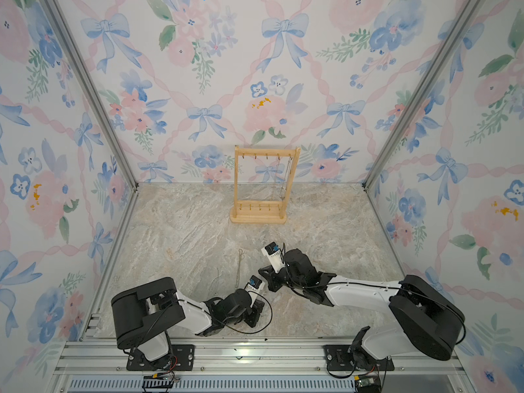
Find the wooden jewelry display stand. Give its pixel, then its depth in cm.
(244, 211), 111.3 cm
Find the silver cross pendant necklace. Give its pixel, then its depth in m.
(276, 171), 1.243 m
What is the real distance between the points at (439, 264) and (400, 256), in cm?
21.4
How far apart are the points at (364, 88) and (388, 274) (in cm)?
70.6
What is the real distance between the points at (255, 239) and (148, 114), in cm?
67.1
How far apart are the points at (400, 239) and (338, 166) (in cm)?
41.9
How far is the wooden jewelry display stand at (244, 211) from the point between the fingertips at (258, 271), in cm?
32.3
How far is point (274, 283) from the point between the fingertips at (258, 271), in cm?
10.7
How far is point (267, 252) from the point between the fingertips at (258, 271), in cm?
11.9
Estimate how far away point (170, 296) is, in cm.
51.5
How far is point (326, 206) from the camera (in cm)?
114.8
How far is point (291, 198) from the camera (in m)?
1.179
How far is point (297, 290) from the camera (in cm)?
89.9
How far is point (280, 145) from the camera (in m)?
1.093
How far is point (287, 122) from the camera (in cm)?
101.4
